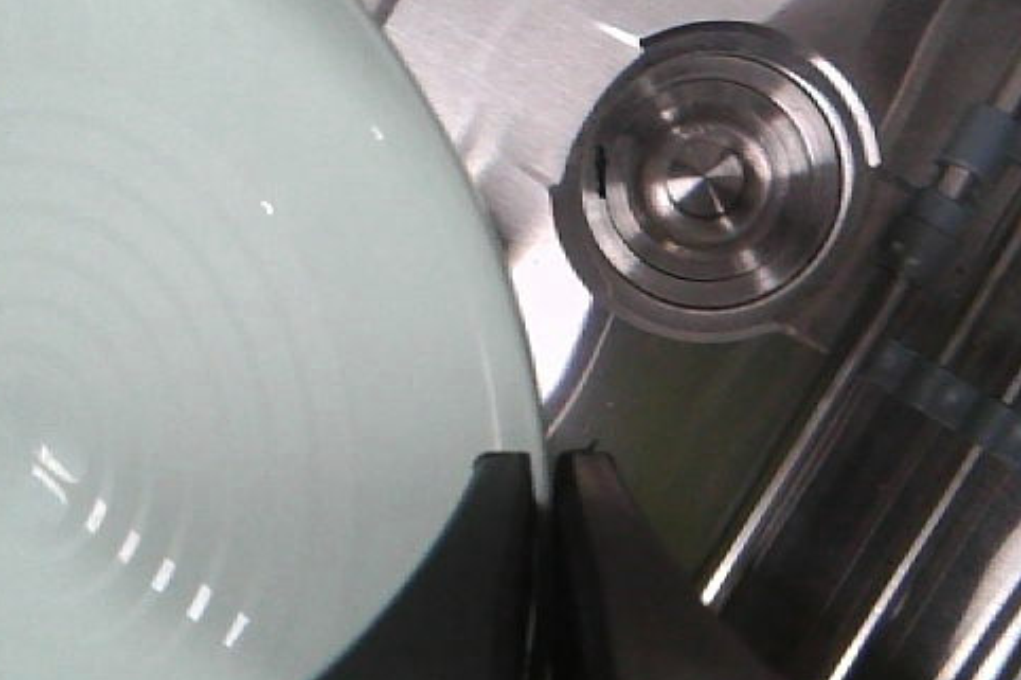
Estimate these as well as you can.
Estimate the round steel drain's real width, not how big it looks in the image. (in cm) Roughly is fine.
Something like 12 cm.

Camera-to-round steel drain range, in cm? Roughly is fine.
It's about 45 cm away.

